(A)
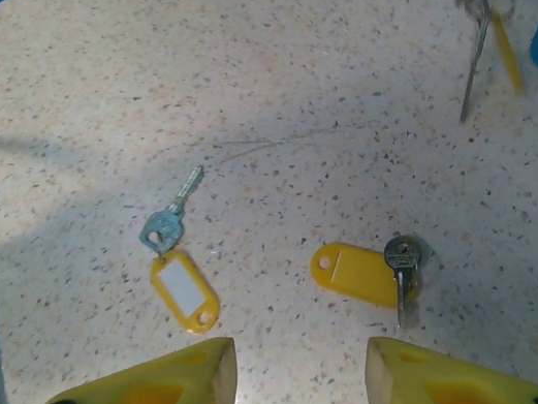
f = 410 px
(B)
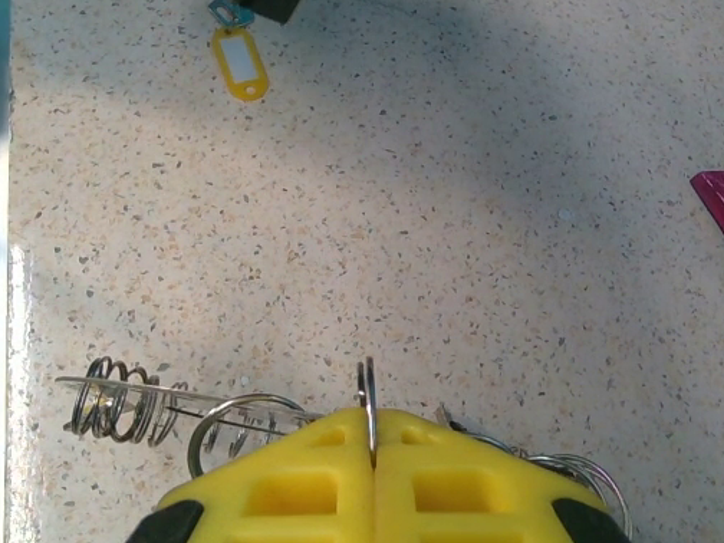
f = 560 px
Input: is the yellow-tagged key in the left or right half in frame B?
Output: left
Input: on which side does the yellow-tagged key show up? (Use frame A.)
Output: right
